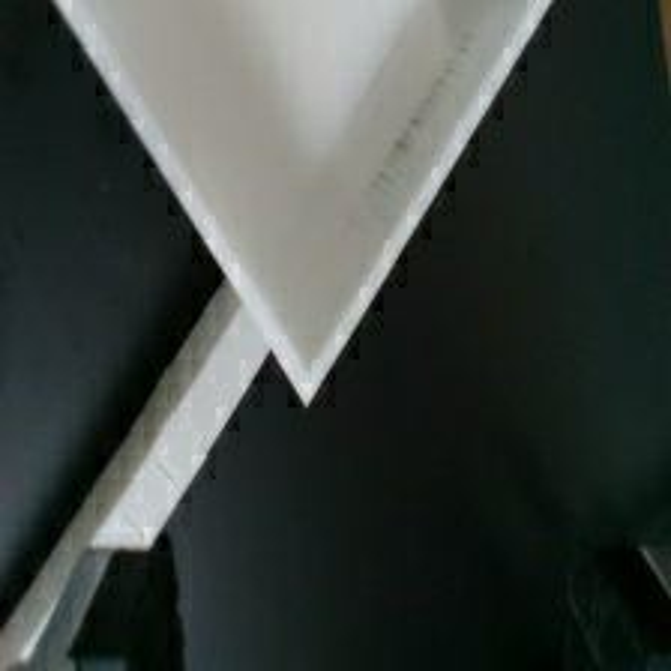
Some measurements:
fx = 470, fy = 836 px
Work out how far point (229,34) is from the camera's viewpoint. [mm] 212
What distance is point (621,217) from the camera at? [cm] 35.0
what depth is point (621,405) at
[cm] 40.3
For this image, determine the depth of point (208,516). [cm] 27.1
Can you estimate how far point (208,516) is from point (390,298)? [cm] 12.9
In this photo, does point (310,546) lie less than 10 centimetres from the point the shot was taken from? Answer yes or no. No.
